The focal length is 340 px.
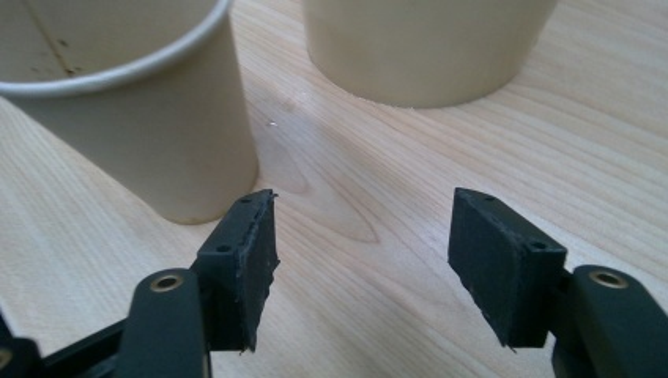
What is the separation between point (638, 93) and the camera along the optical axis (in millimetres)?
179

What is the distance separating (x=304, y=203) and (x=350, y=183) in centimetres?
2.3

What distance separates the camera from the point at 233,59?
0.357ft

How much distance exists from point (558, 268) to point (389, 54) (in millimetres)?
119

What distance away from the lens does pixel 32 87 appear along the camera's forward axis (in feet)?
0.251

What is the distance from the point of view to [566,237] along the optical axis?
0.456 ft

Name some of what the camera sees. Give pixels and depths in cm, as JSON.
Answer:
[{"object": "cup", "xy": [134, 111], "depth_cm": 8.8}, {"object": "canister", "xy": [426, 48], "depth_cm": 14.9}]

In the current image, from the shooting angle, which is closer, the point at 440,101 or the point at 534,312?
the point at 534,312

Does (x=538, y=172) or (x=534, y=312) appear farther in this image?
(x=538, y=172)

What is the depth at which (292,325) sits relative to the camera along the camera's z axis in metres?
0.125

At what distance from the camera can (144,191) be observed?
0.125 m

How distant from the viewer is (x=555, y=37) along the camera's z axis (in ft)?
0.679

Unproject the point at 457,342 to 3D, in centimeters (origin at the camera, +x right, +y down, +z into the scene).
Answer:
(4.4, 5.4, 12.0)

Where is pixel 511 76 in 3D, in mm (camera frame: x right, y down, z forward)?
(96, -61, 183)

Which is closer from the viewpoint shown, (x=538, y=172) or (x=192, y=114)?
(x=192, y=114)

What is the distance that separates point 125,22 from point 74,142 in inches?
2.20

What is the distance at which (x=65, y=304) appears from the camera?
0.439 ft

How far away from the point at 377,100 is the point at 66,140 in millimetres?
136
